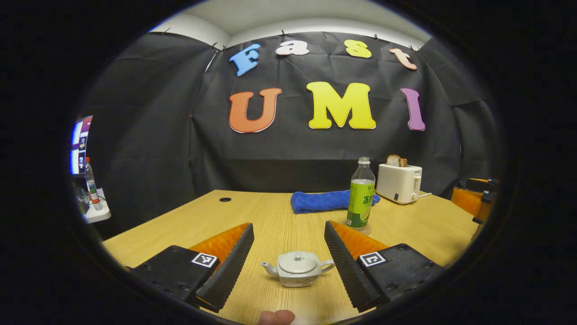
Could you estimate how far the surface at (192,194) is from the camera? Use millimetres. 715 mm
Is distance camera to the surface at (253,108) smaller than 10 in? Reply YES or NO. NO
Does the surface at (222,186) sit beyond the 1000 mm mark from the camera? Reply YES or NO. NO
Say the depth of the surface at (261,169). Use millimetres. 694 mm
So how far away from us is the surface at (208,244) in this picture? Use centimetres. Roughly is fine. 8 cm
